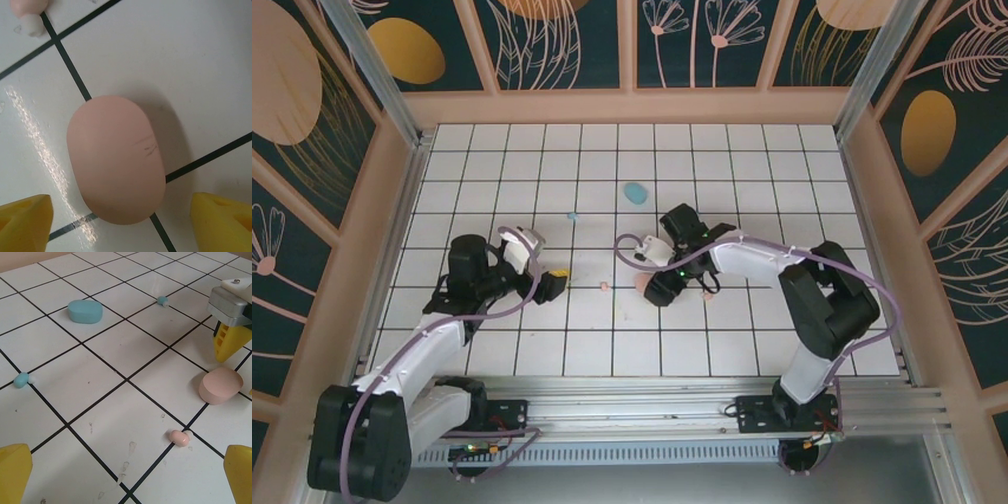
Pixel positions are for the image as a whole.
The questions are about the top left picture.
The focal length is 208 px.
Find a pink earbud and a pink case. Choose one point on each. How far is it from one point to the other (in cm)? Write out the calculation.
Pink earbud: at (27, 9), depth ≈ 11.0 cm
Pink case: at (115, 157), depth ≈ 9.4 cm
Gap in the image plane ≈ 9.0 cm
Depth gap = 11.0 − 9.4 = 1.6 cm
Straight-line distance = √(gap in the image plane² + depth gap²) = √(9.0² + 1.6²) = 9.1 cm
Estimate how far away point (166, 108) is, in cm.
11.2
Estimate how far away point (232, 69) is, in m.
0.106
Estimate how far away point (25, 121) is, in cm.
12.4
